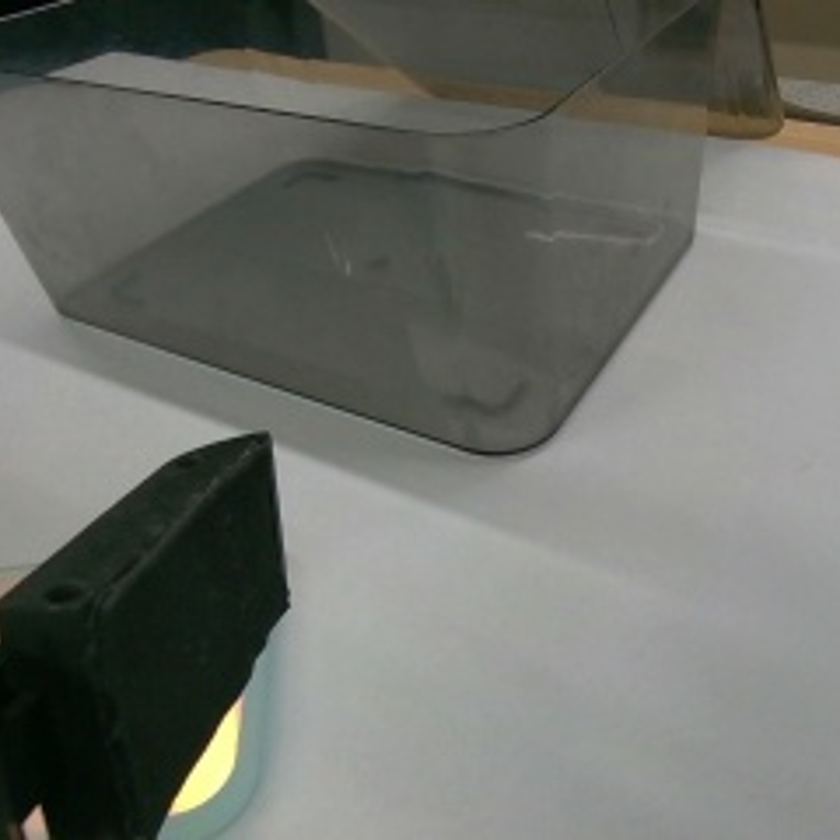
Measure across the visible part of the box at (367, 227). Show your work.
Real size ≈ 24.7 cm
Edges: (12, 227), (691, 227)
Apparent size = 691 - 12 = 679 px
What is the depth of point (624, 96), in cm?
20.1
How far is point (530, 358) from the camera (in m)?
0.208
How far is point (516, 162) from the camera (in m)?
0.169
